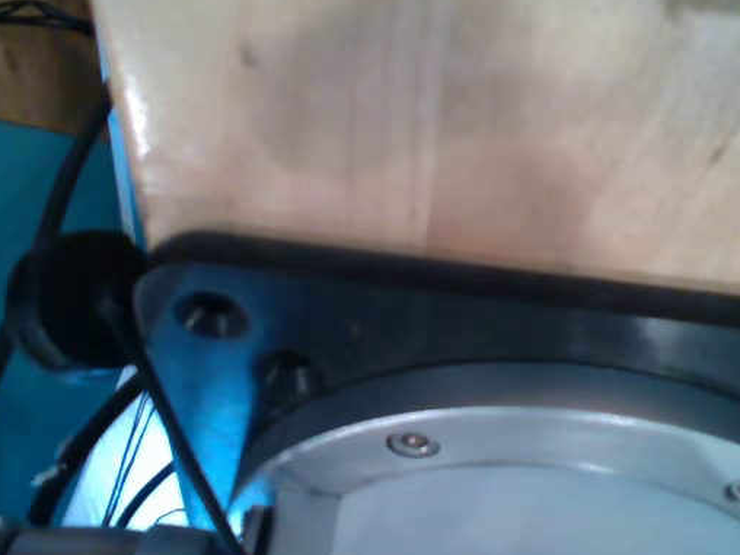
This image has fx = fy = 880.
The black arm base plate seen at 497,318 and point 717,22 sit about 51 millimetres from each other.
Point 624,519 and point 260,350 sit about 62 millimetres from each other.
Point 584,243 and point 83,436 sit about 145 millimetres from each other.
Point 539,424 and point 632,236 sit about 32 millimetres from each other.
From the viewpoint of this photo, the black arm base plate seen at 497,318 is 130 millimetres away.
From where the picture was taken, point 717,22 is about 97 millimetres away.
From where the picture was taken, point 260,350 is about 143 millimetres away.
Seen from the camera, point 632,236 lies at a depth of 122 millimetres.
